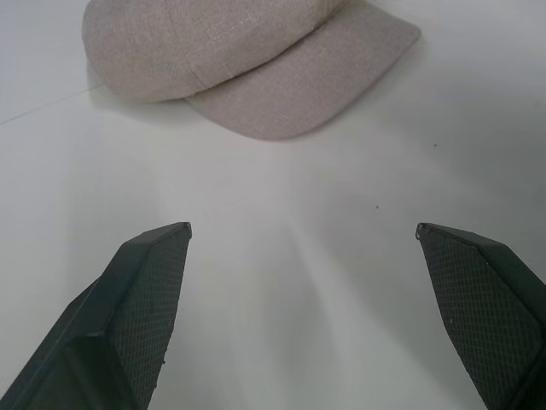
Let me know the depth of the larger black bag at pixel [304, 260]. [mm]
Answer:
This photo doesn't show any larger black bag.
Give a pixel on the cap, and its distance along the optical axis in mm.
Answer:
[238, 59], 221 millimetres
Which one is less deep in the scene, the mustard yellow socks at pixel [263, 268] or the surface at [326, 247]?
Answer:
The camera can't see the mustard yellow socks from here.
